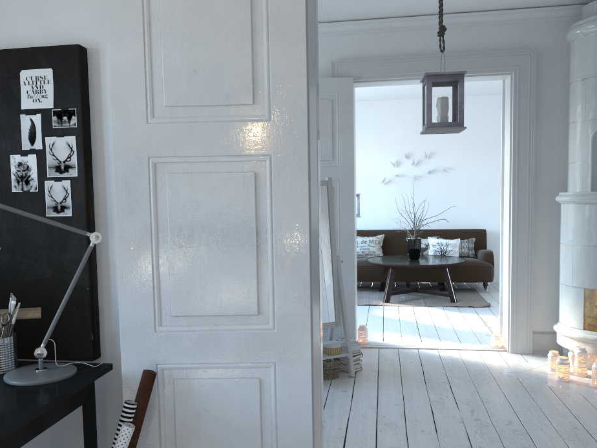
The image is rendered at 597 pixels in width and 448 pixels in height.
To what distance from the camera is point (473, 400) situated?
3724mm

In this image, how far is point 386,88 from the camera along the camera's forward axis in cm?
792

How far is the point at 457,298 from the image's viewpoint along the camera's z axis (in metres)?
7.45

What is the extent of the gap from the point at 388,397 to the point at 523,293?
1.72 m

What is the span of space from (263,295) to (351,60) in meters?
3.41

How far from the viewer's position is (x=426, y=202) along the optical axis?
29.0ft

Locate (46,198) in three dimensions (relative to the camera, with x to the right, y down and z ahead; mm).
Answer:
(-939, -94, 2117)

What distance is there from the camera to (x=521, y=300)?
15.8 ft

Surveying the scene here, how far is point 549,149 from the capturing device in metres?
4.78

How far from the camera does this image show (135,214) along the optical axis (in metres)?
1.95

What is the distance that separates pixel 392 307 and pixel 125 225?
5372 millimetres

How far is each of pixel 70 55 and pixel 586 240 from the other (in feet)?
12.3

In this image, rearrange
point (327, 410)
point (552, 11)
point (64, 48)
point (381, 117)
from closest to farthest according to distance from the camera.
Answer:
point (64, 48), point (327, 410), point (552, 11), point (381, 117)

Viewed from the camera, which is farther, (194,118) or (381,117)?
(381,117)

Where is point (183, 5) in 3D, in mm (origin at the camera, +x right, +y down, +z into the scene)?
(-382, -726, 1925)

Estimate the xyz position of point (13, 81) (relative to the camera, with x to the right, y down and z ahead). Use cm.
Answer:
(-105, -53, 212)

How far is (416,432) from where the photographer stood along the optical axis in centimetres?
323

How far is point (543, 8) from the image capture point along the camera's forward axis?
4.63 metres

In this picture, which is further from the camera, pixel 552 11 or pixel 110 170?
pixel 552 11

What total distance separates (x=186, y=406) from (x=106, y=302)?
1.68 feet

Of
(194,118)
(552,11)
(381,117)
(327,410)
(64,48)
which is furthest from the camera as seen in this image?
(381,117)

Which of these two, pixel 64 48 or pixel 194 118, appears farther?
pixel 64 48

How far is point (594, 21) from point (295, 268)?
11.4ft
